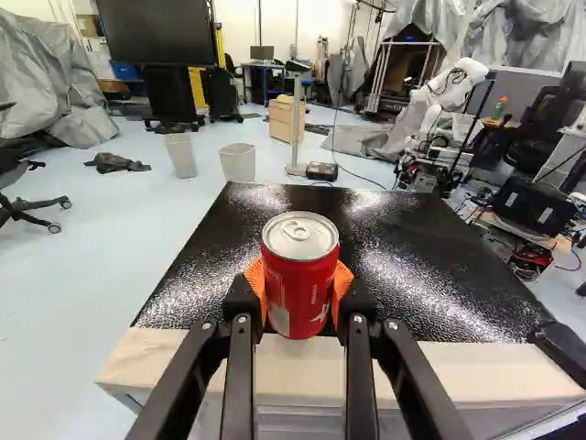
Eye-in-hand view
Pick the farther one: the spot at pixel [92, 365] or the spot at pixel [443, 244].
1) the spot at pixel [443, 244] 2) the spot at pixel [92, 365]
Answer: 2) the spot at pixel [92, 365]
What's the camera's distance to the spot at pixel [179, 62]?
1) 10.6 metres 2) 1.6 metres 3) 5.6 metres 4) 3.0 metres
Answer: 4) 3.0 metres
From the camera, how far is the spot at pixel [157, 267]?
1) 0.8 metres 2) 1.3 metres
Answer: 2) 1.3 metres
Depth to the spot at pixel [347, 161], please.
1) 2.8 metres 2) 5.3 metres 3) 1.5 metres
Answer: 1) 2.8 metres
